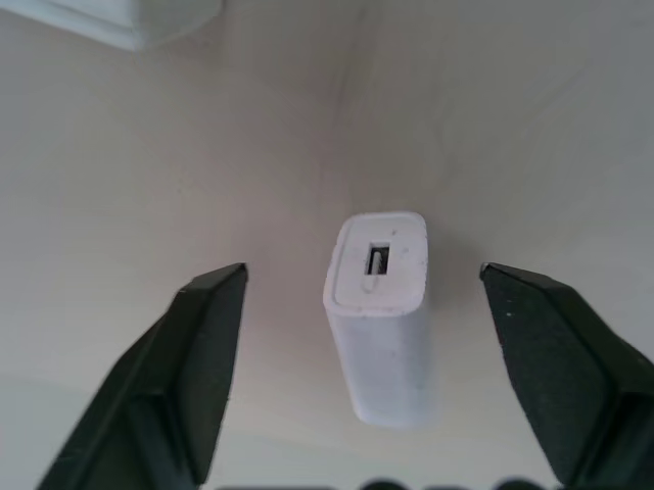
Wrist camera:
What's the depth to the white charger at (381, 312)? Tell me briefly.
Approximately 3.5 in.
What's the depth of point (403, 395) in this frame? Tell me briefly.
Roughly 4.2 in.
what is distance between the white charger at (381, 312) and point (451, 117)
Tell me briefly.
2.0 in
